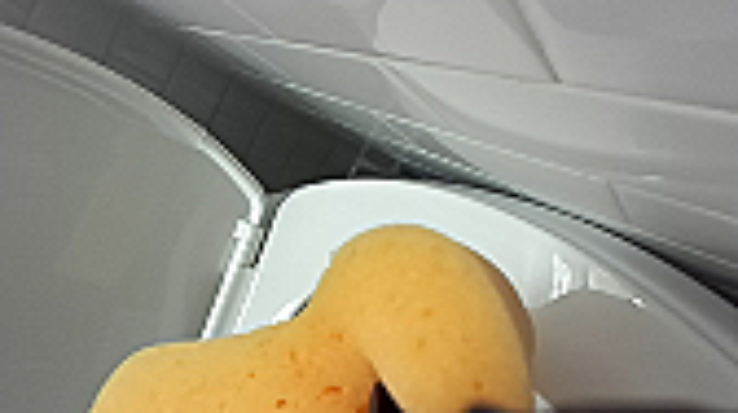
the raised lid at 98,221 distance from the point at 226,226: 10 cm
the raised lid at 98,221 observed depth: 31 cm
depth of the point at 85,305: 32 cm
the point at 120,287 depth: 33 cm
lens-to-point at 226,226 distance: 37 cm
nearer to lens (the point at 393,208 / the point at 142,305): the point at 393,208
camera-to-point at 54,314 distance: 31 cm
